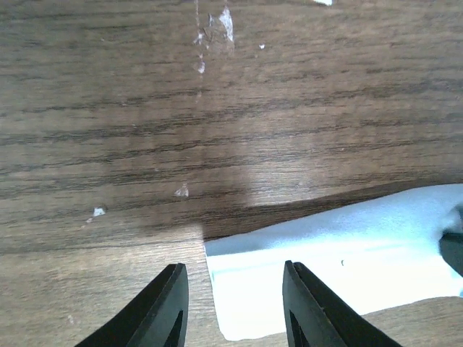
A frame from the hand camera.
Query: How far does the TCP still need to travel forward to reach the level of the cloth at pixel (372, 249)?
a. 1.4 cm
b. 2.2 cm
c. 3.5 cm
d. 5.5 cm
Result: c
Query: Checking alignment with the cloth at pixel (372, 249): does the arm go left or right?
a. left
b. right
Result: b
